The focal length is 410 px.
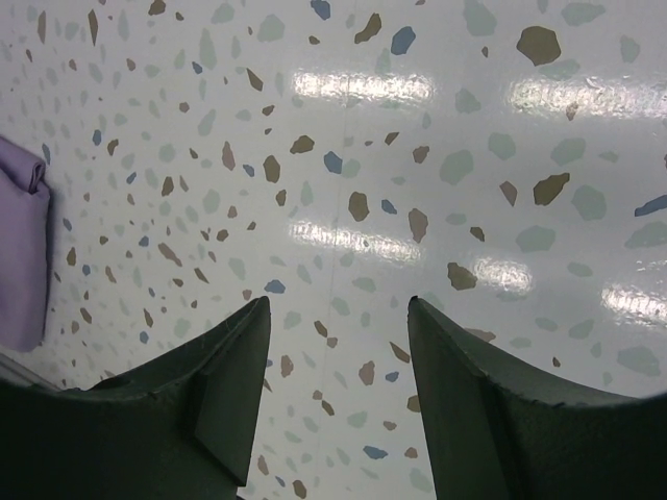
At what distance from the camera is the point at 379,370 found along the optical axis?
0.946 ft

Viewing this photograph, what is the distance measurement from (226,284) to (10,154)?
295 mm

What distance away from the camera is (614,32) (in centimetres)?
18.4

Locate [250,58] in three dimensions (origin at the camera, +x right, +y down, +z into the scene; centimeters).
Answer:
(-6.2, -13.4, 27.6)

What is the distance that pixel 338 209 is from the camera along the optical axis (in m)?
0.272

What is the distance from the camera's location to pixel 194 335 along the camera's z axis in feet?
1.225

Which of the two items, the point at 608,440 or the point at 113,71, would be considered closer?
the point at 608,440

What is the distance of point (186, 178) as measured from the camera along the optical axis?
13.01 inches

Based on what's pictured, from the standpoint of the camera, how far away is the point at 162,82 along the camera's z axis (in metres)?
0.318

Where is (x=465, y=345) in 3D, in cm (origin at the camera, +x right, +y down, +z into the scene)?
(2.9, 2.1, 9.6)

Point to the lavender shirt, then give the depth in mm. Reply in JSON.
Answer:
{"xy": [19, 250], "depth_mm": 429}

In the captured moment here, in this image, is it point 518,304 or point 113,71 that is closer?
point 518,304

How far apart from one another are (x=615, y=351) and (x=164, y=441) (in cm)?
23.2

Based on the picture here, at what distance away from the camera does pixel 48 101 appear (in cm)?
39.1

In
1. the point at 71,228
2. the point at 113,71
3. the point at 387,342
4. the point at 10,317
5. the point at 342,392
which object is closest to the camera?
the point at 387,342

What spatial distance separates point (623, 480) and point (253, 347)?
0.308ft

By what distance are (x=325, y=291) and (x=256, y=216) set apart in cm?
7.6

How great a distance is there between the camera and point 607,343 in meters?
0.216
